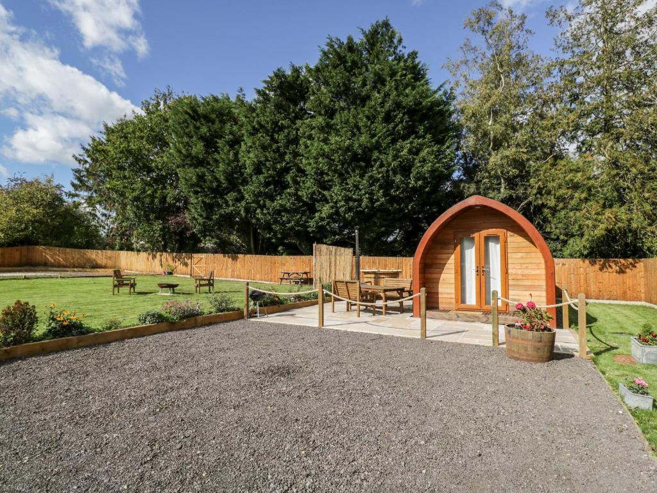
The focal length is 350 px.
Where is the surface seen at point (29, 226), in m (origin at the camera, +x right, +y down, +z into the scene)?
(-30.54, -2.07, 35.78)

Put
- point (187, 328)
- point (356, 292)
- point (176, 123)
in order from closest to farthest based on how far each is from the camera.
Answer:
1. point (187, 328)
2. point (356, 292)
3. point (176, 123)

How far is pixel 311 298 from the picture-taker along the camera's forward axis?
1397 centimetres

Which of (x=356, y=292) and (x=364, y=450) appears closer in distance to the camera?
(x=364, y=450)

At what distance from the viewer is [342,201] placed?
20.4 m

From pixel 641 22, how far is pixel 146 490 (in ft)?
84.7

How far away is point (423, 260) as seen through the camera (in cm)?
1075

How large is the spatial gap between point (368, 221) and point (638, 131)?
44.4ft

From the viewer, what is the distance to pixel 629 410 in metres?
3.97

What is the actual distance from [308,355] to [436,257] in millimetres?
6008

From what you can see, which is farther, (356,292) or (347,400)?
(356,292)

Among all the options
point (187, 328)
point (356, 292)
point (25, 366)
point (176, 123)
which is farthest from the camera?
point (176, 123)

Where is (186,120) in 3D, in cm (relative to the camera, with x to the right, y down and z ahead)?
(-1170, -1038, 2880)

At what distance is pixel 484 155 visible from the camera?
23047mm

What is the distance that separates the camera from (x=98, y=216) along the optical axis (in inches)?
1735

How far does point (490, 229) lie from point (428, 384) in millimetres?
6537

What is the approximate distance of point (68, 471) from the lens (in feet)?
9.11

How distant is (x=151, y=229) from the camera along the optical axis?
32.9m

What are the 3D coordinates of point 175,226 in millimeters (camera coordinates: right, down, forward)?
(-14022, -1793, 32062)

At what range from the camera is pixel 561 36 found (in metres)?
20.5

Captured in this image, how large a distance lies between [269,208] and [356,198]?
680 cm

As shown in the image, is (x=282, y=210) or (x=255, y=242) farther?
(x=255, y=242)

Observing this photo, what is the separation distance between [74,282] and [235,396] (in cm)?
2117
